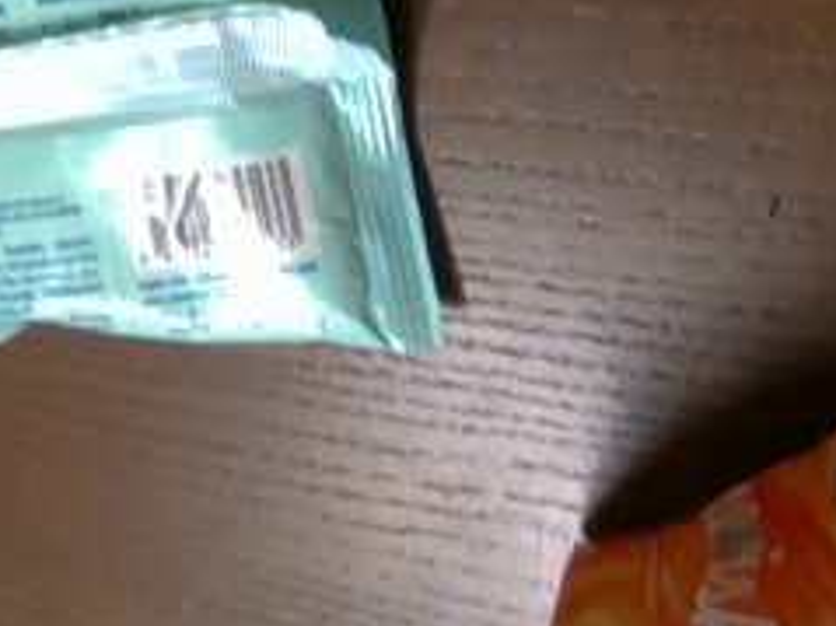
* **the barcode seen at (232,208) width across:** 1.4 cm
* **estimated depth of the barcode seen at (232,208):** 16.8 cm
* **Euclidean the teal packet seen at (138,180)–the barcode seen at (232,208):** 1.5 cm
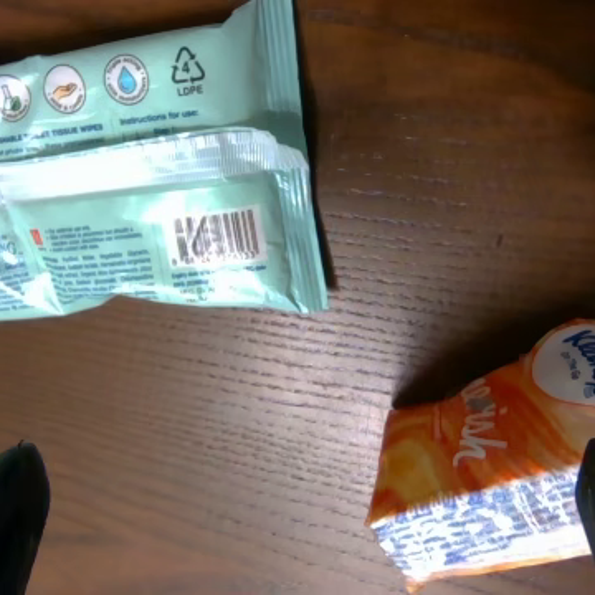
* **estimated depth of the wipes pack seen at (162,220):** 15.3 cm
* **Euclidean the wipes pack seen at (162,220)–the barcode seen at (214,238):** 1.6 cm
